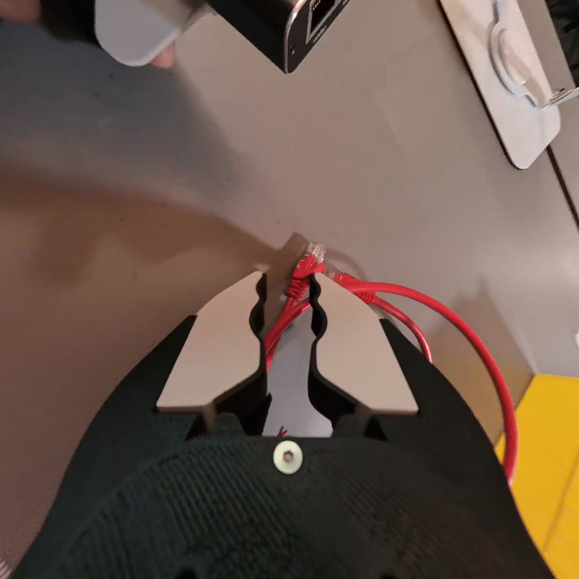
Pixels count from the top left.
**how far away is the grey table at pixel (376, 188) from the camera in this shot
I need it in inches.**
7.6 in

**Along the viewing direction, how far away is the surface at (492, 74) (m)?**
0.273 m

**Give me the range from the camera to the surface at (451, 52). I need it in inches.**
9.9 in

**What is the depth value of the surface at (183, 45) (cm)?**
14.1 cm

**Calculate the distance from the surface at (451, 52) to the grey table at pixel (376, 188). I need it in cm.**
20.0 cm

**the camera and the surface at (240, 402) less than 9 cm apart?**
Yes

